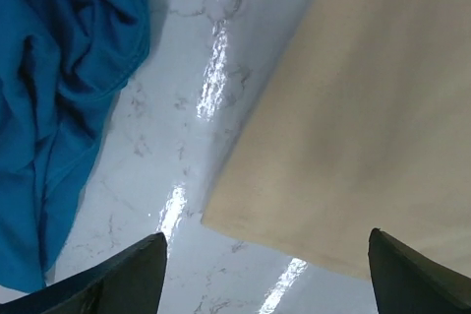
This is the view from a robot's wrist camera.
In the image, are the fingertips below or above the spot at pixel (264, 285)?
above

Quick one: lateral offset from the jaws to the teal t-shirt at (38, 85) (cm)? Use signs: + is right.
-8.0

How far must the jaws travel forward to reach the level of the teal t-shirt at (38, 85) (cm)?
3.5

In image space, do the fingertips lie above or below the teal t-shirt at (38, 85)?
below

